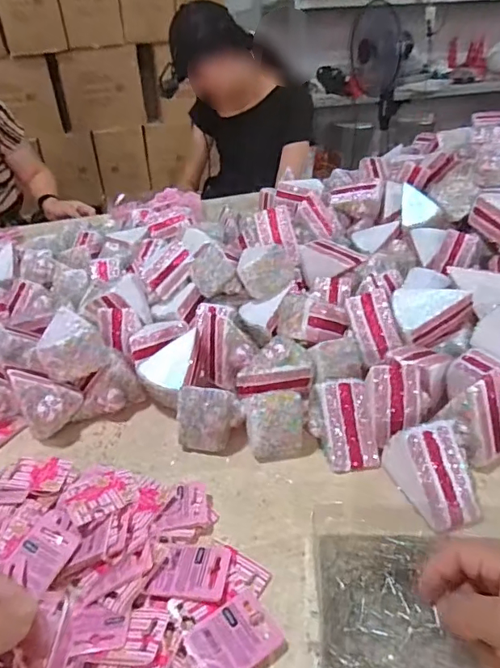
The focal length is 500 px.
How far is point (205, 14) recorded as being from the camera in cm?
149.0

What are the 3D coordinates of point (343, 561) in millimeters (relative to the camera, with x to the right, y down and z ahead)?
(77, 189, 414)

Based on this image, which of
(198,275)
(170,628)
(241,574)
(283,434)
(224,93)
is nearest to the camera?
(170,628)

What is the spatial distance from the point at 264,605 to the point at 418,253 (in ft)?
2.06

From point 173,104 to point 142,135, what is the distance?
0.806ft

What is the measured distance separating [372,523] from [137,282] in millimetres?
431

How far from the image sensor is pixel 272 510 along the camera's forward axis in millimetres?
473

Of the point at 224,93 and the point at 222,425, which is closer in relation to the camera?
the point at 222,425

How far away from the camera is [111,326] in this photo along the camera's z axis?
630mm

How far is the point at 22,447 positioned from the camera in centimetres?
55.1

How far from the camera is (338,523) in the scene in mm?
454

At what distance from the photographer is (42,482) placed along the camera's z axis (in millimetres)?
486

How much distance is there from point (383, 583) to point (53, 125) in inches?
100.56

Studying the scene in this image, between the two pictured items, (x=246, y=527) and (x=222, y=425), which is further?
(x=222, y=425)

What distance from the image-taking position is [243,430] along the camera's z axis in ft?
1.82

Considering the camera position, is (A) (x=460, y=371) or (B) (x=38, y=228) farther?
(B) (x=38, y=228)

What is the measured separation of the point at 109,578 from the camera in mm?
400

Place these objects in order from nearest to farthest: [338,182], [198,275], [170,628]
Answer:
[170,628], [198,275], [338,182]

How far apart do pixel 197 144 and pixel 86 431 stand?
1352mm

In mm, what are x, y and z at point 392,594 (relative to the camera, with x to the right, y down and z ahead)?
(110, 203, 390)

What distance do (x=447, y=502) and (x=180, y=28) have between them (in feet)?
5.05

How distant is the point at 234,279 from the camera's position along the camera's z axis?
2.291ft

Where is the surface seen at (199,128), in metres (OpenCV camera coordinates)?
(-0.168, -0.690, 1.655)
